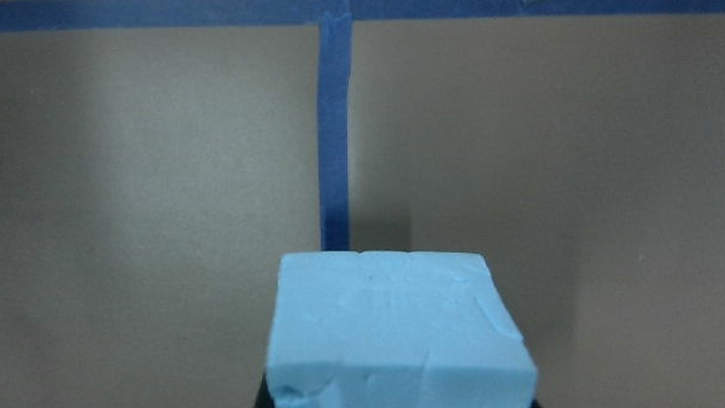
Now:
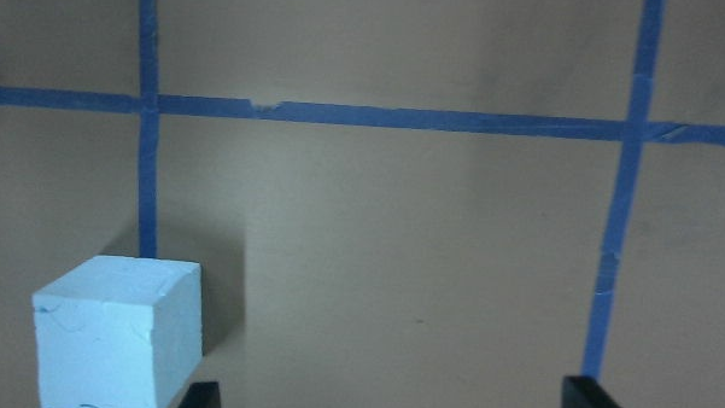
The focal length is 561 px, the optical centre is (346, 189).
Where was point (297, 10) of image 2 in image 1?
out of view
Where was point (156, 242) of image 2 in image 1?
[348, 235]
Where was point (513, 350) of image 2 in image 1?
out of view
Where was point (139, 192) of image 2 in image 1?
[318, 157]
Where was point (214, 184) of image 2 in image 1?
[444, 134]
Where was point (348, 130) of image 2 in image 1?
[683, 24]
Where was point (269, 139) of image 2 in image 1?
[543, 50]
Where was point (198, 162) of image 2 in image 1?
[418, 100]
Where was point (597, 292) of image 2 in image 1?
out of view
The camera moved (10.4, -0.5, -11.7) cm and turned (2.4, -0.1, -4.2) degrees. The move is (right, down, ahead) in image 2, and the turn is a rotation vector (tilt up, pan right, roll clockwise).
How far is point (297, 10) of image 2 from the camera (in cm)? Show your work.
Same point in image 1: out of view, so can't triangulate
Depth ≈ 27.7 cm
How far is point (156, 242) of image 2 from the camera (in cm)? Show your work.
Same point in image 1: (348, 235)
Lens distortion: small
With the camera's turn undone = (348, 235) rotated by (-2.4, 0.1, 4.2) degrees = (345, 259)
Parallax in x = 345 − 156 = 189 px
Pixels from centre = 345 − 346 = -1 px
Depth = (focal length × move right − pixels from centre × move ahead) ÷ parallax = (561 × 10.4 − (-1) × (-11.7)) ÷ 189 = (5834.4 − 11.7) ÷ 189 = 5822.7 ÷ 189 = 30.8 cm
